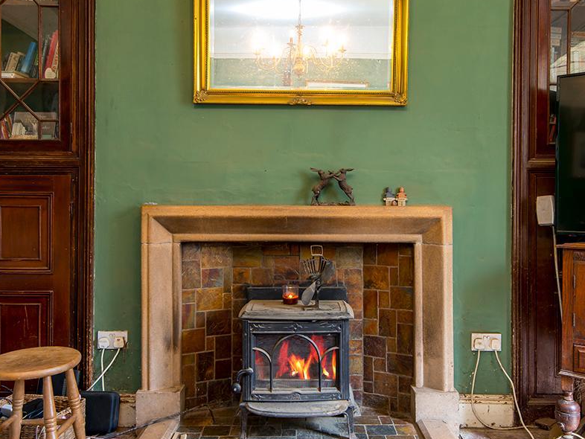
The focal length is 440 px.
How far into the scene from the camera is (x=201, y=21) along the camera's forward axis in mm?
2371

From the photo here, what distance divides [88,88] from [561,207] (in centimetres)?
251

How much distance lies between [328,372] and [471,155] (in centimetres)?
137

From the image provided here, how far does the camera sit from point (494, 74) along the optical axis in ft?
7.83

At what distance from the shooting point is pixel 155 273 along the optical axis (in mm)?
2350

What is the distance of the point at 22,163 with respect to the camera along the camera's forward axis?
2.44 metres

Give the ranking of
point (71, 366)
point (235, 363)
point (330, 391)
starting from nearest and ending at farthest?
point (71, 366), point (330, 391), point (235, 363)

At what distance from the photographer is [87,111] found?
94.8 inches

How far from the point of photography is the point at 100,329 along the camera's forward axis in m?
2.43

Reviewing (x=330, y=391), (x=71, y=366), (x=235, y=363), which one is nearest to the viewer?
(x=71, y=366)

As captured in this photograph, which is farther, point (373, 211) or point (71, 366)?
point (373, 211)

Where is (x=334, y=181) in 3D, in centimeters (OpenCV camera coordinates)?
(23, -21, 241)

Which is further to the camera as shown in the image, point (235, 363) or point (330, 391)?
point (235, 363)

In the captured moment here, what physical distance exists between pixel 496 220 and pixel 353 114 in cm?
97

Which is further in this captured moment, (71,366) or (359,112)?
(359,112)

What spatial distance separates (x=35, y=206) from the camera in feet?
8.02

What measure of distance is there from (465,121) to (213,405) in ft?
6.94

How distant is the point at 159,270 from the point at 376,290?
47.2 inches

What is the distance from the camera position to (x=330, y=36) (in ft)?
7.84

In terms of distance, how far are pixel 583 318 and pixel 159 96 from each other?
2.34 metres

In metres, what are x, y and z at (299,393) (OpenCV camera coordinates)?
(0.03, 0.85, 2.15)

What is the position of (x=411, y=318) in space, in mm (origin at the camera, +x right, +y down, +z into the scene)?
(648, 542, 2408)

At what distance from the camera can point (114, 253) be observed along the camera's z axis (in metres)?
2.43
